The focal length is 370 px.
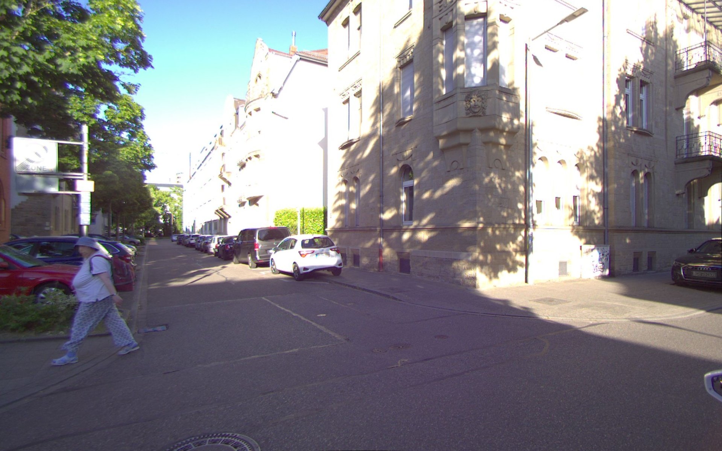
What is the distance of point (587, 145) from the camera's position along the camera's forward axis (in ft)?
42.8

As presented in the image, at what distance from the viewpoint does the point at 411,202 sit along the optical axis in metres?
12.6

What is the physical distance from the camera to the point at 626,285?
10437 millimetres

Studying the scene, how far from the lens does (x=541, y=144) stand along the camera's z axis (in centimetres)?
1171

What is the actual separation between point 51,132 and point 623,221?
23.7 meters

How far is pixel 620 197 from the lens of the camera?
45.0ft

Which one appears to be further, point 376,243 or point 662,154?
point 662,154

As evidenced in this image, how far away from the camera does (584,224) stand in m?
12.9

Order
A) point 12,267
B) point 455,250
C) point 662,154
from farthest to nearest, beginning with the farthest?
1. point 662,154
2. point 455,250
3. point 12,267

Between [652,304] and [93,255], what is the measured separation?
416 inches

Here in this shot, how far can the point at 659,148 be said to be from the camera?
15.4 meters

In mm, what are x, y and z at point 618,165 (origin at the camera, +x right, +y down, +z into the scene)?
(9372, -2195, 13598)

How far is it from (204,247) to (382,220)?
2259 centimetres

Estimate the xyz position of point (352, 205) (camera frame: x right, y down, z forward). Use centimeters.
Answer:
(-50, -97, 1627)

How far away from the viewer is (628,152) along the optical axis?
549 inches

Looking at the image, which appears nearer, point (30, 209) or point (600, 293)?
point (600, 293)

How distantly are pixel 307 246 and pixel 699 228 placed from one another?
59.5 ft

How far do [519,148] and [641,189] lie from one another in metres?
7.57

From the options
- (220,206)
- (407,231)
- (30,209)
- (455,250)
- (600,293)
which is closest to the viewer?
(600,293)

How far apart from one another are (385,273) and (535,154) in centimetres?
612

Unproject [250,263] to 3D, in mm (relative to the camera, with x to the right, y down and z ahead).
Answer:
(-5339, 1584, 17441)

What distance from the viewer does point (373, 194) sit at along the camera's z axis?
566 inches

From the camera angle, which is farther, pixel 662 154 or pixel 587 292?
pixel 662 154
